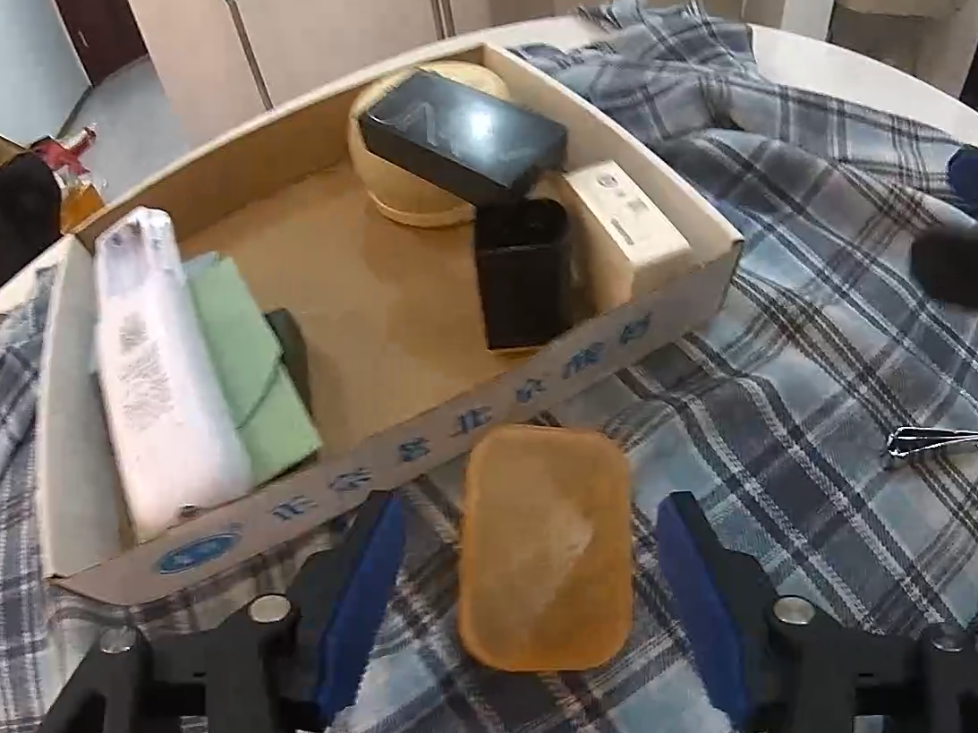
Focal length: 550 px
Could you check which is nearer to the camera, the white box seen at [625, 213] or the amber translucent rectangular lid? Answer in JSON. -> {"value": "amber translucent rectangular lid"}
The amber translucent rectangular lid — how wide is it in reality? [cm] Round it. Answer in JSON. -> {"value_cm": 4}
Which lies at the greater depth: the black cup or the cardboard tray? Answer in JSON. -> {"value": "black cup"}
